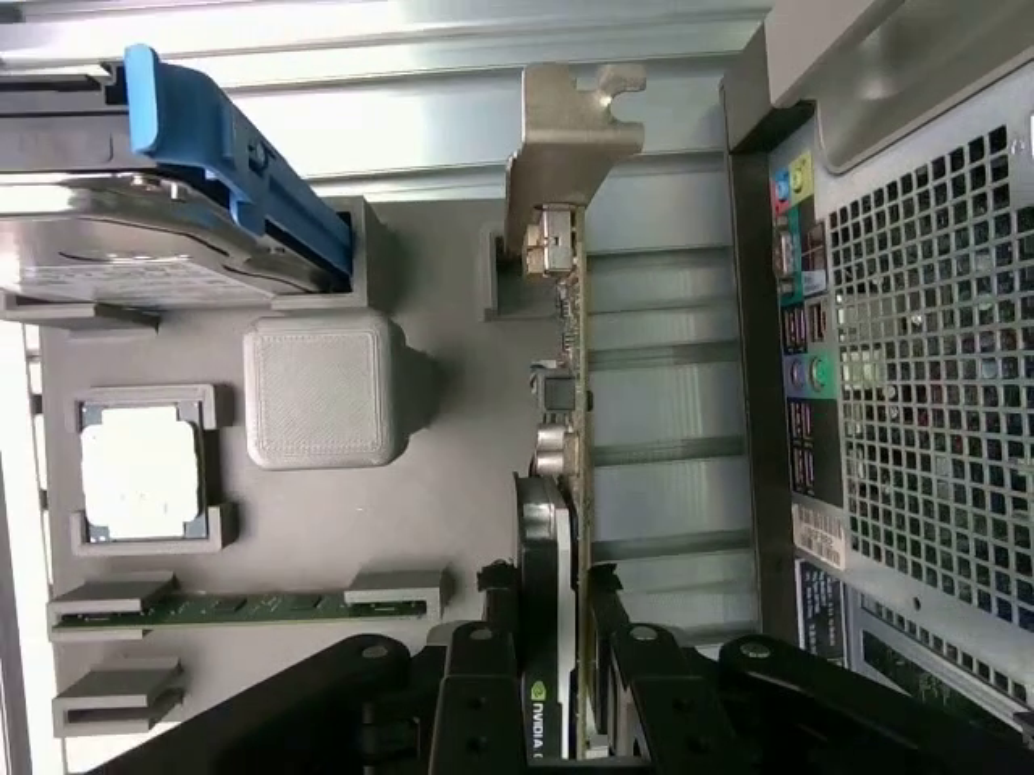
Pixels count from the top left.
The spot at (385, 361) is 14 centimetres above the tabletop.
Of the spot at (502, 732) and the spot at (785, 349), the spot at (785, 349) is lower.
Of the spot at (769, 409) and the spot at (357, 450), the spot at (769, 409) is lower.
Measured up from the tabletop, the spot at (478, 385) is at 0 centimetres.
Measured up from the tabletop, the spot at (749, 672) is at 17 centimetres.
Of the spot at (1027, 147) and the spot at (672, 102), the spot at (672, 102) is lower.
